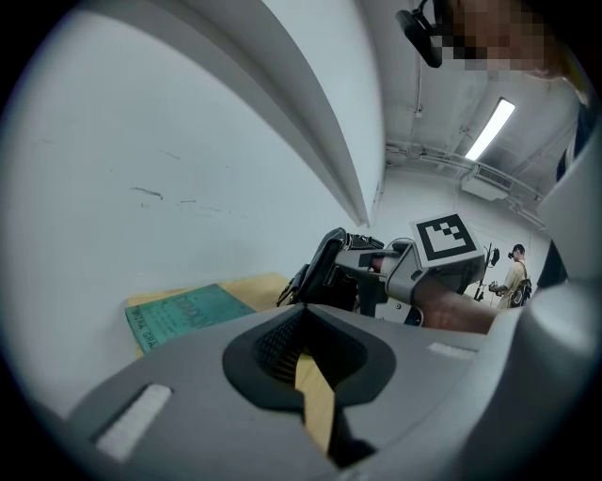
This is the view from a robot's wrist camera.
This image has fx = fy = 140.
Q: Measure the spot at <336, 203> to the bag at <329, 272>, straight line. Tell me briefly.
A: ~91.9 centimeters
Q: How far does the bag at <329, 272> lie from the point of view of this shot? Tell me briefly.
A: 27.0 centimeters or so.
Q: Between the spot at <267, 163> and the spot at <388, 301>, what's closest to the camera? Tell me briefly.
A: The spot at <388, 301>, it seems.
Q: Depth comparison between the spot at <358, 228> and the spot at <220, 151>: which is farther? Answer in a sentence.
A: It would be the spot at <358, 228>.
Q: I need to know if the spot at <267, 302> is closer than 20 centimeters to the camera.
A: Nope.
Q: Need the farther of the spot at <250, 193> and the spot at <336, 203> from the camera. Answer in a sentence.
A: The spot at <336, 203>, it's more distant.
